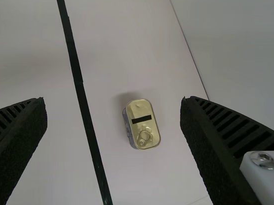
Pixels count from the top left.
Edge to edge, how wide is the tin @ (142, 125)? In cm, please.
6.3 cm
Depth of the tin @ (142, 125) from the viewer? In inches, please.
15.6 in
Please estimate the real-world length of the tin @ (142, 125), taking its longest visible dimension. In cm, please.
10.0 cm
